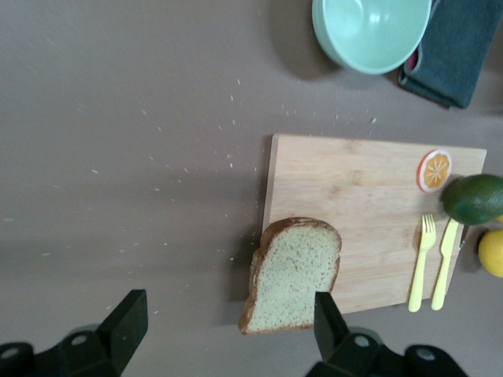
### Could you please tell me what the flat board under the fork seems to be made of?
It seems to be made of light-coloured wood.

### How far must the end effector travel sideways and vertically to aim directly at the wooden cutting board at (x=368, y=197), in cm? Leave out the unit. Count right and up as positive.
[+15.7, +2.5]

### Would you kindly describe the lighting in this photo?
Fairly dim, with soft shadows

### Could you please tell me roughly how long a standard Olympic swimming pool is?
50 metres

### What's the approach-axis offset to the wooden cutting board at (x=368, y=197) from the fingertips, in cm? Leave out the unit.
21.9

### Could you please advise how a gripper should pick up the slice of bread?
Please grip it gently by the crust so that it doesn't get squashed or torn.

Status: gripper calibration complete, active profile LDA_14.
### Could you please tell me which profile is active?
The active profile is LDA_14.

